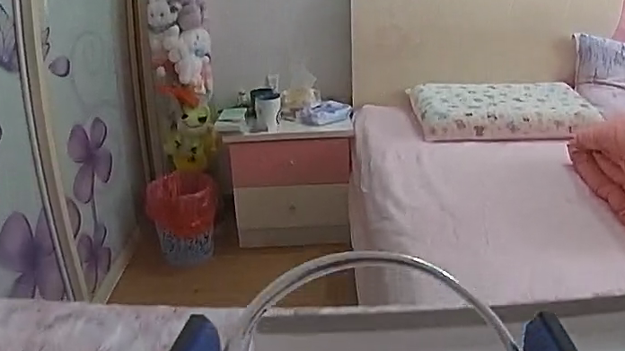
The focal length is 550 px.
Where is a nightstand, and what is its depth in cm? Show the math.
Pixel: (288, 174)
Edges: (287, 122), (291, 244)
Apparent size = √((291 - 287)² + (244 - 122)²) = 122 px
Actual size ≈ 46.5 cm
Depth = focal length × actual size / apparent size = 550 × 46.5 / 122 = 209.6 cm
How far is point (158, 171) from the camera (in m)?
2.27
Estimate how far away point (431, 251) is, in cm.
116.1
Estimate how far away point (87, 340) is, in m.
0.38
